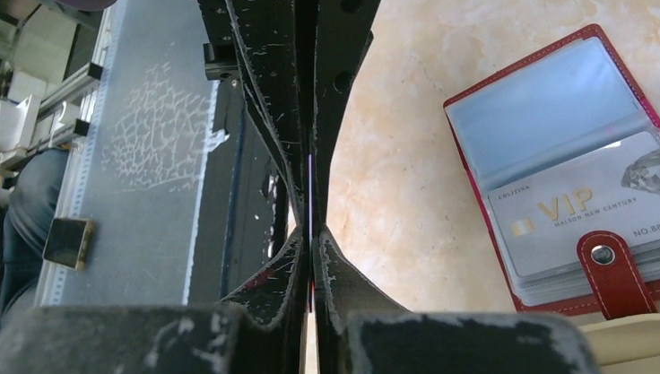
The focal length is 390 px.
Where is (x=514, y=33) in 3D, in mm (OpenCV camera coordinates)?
(129, -108, 271)

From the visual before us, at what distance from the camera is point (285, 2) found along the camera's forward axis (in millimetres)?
119

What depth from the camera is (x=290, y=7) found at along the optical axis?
0.396ft

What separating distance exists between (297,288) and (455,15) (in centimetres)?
28.7

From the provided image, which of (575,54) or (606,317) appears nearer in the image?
(606,317)

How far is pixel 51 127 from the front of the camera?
805 millimetres

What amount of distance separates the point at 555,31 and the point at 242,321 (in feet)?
0.959

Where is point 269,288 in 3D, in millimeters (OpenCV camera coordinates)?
(-14, 23, 87)

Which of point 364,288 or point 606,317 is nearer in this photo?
point 364,288

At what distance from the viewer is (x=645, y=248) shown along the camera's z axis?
189mm

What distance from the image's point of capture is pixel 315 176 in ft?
0.568

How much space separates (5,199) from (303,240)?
44.81 inches

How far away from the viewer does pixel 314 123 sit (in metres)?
0.159

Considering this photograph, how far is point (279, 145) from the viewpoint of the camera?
6.43 inches

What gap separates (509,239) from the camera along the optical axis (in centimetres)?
22.7

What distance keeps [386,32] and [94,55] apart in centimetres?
73.5

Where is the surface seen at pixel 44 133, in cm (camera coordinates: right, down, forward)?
(-62.5, -11.8, 82.4)

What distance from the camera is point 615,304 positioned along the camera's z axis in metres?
0.187

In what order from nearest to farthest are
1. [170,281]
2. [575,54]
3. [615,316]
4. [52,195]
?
[615,316] → [575,54] → [170,281] → [52,195]

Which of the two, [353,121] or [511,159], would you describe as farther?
[353,121]

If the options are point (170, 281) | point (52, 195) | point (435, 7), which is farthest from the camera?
point (52, 195)

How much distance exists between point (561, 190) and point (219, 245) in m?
0.315

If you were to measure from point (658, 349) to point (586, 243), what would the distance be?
0.057m
